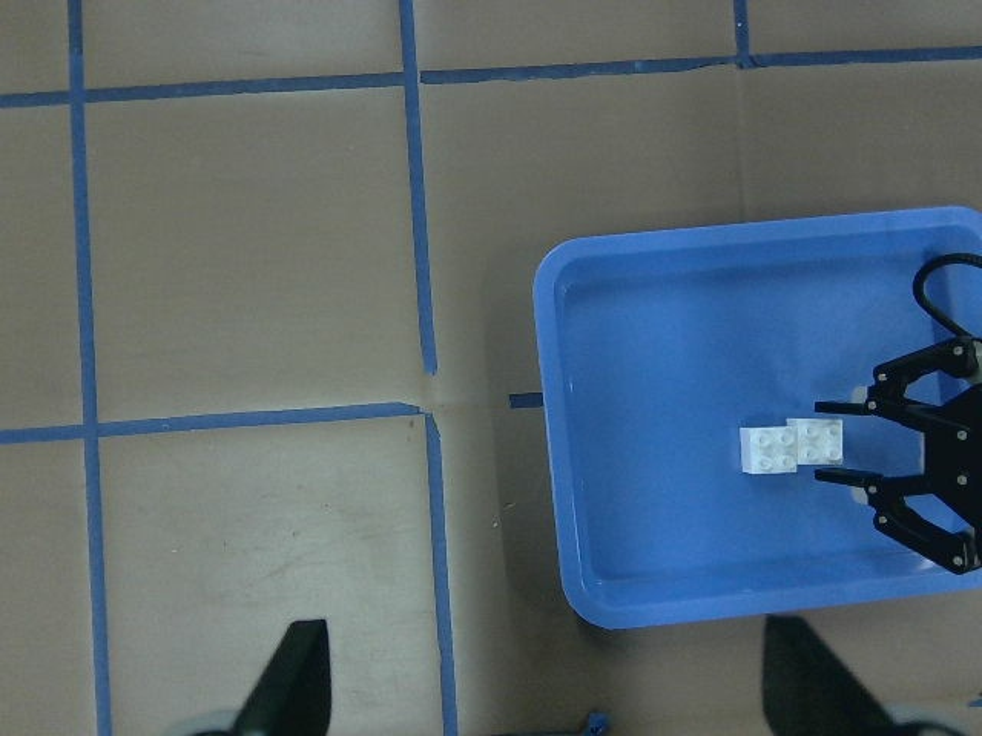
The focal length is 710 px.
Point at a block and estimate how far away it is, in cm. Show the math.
Pixel: (769, 448)
Opposite edges: (741, 451), (796, 449)
Apparent span = √((796 - 741)² + (451 - 449)²) = 55 px
Actual span ≈ 3.7 cm
Depth = focal length · actual span / apparent span = 710 · 3.7 / 55 = 47.8 cm
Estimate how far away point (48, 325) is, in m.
0.505
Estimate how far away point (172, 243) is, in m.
0.509
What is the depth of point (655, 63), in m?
0.524
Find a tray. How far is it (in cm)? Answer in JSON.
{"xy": [683, 338], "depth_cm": 51.4}
